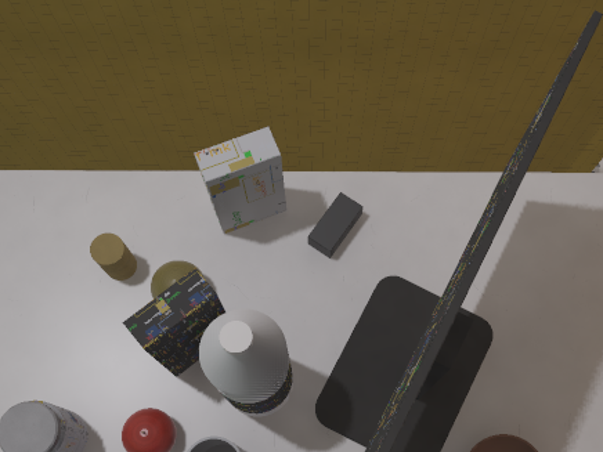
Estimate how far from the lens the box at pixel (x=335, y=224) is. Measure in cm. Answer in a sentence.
In this image, the depth of the box at pixel (x=335, y=224) is roughly 109.5 centimetres.
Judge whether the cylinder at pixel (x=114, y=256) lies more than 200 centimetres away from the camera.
No.
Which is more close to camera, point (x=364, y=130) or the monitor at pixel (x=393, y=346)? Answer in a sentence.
The nearer to the camera, of point (x=364, y=130) and the monitor at pixel (x=393, y=346), is the monitor at pixel (x=393, y=346).
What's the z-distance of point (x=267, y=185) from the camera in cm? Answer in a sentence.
The depth of point (x=267, y=185) is 102.8 centimetres.
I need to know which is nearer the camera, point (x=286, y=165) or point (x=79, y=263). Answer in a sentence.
When point (x=286, y=165) and point (x=79, y=263) are compared by distance to the camera, the closer is point (x=79, y=263).
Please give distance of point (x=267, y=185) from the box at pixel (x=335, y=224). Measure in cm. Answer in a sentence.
Measured in 3D, the distance from point (x=267, y=185) to the box at pixel (x=335, y=224) is 11.8 centimetres.
